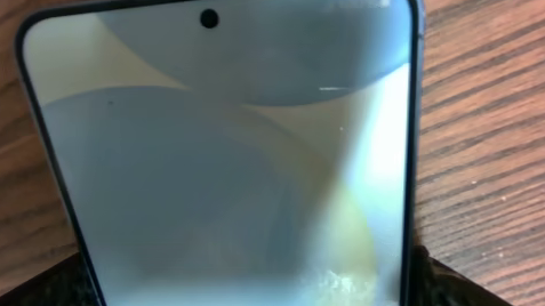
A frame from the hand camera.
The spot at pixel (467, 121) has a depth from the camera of 8.4 centimeters.
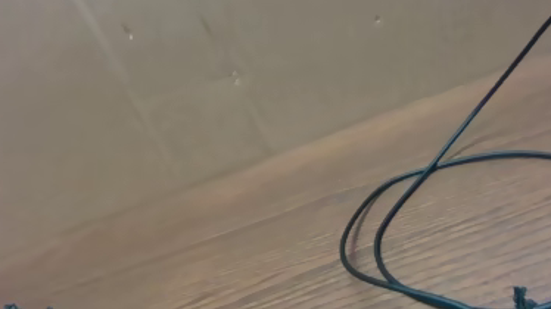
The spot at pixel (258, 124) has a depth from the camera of 64.7 centimeters.
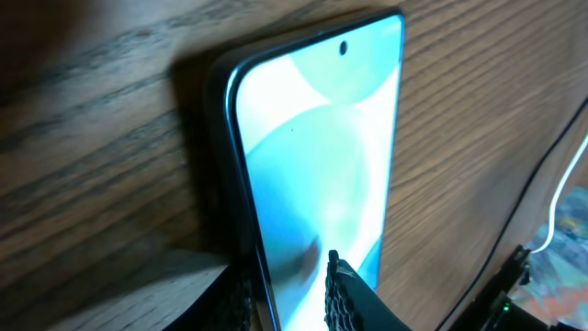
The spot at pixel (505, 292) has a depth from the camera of 48.1 centimeters.
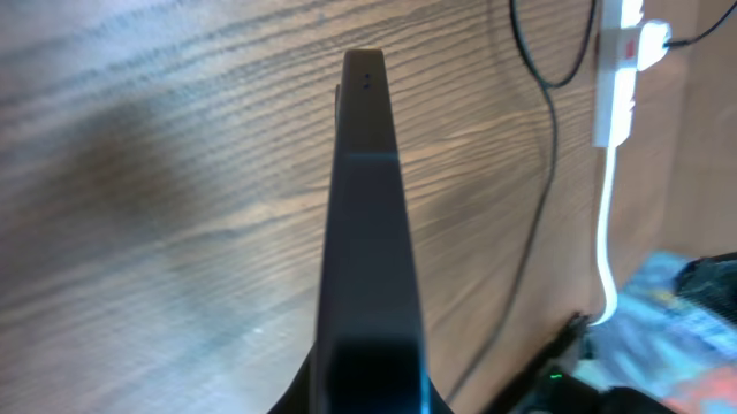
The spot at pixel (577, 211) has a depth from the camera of 53.2 centimeters.
